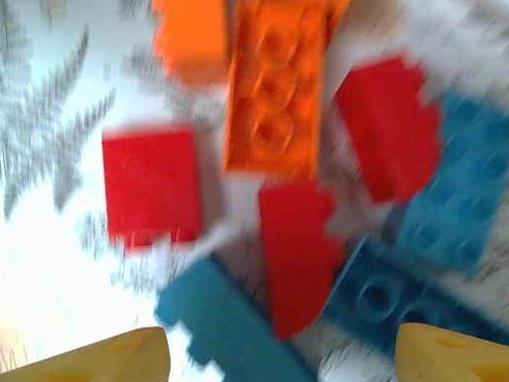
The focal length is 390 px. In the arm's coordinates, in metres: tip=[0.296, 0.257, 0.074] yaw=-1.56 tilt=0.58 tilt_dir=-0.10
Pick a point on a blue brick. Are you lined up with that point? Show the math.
Blue brick: at (241, 345)
Where the gripper would land: (277, 324)
Error right in the image ≈ -0.010 m
Error up in the image ≈ -0.006 m
Image right, in the arm's axes = (cos(yaw), sin(yaw)) = (cos(-1.56), sin(-1.56)) = (0.011, -1.000)
Image up, in the arm's axes = (-sin(yaw), cos(yaw)) = (1.000, 0.011)
Move = error right * image right + error up * image up = -0.010 * (0.011, -1.000) + (-0.006) * (1.000, 0.011) = (-0.006, 0.010) m
Target = tip + move = (0.296, 0.257) + (-0.006, 0.010) = (0.290, 0.267) m
Length of the move = sqrt((-0.006)^2 + 0.010^2) = 0.012 m
Lined up (within 0.02 m)? 0.012 < 0.02, so yes
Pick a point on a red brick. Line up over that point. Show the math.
Red brick: at (301, 251)
Where the gripper would land: (277, 324)
Error right in the image ≈ 0.008 m
Error up in the image ≈ 0.022 m
Image right, in the arm's axes = (cos(yaw), sin(yaw)) = (cos(-1.56), sin(-1.56)) = (0.011, -1.000)
Image up, in the arm's axes = (-sin(yaw), cos(yaw)) = (1.000, 0.011)
Move = error right * image right + error up * image up = 0.008 * (0.011, -1.000) + 0.022 * (1.000, 0.011) = (0.022, -0.008) m
Target = tip + move = (0.296, 0.257) + (0.022, -0.008) = (0.318, 0.249) m
Length of the move = sqrt(0.022^2 + (-0.008)^2) = 0.023 m
Lined up before the move (within 0.02 m)? 0.023 >= 0.02, so no
